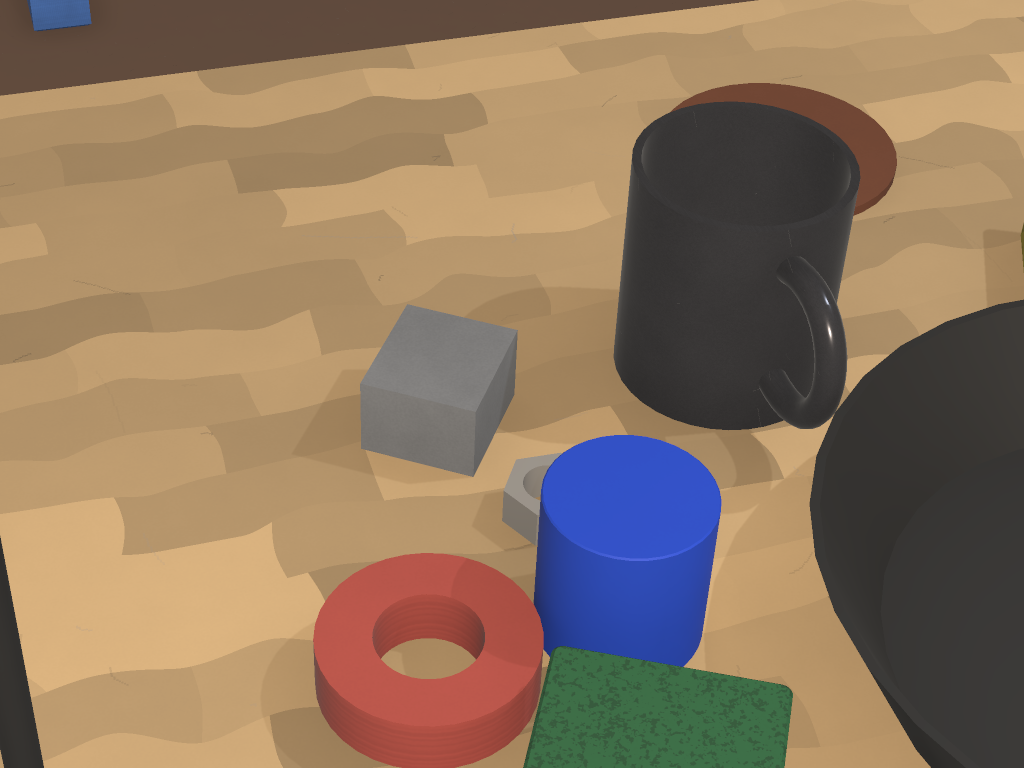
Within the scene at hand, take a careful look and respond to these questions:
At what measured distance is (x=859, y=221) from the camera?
74.5 cm

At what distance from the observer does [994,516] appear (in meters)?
0.619

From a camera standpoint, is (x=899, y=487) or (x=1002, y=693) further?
(x=899, y=487)

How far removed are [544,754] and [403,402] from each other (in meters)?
0.151

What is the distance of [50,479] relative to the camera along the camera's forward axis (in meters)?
0.621

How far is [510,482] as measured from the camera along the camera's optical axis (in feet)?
1.997

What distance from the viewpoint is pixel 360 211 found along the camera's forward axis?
0.737 metres

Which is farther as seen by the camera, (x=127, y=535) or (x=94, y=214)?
(x=94, y=214)

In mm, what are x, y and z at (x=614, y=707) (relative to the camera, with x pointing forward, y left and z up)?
(518, -27, -86)

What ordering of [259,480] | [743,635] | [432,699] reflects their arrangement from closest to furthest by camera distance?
1. [432,699]
2. [743,635]
3. [259,480]

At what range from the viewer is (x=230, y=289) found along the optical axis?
0.698 m

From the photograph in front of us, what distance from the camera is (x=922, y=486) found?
2.041 ft

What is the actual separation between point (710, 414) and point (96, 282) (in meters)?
0.225

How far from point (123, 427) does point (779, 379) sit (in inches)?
8.48

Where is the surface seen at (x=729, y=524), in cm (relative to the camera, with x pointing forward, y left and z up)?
(61.8, -6.9, -4.5)

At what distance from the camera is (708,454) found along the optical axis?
0.642 m

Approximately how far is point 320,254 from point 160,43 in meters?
1.839
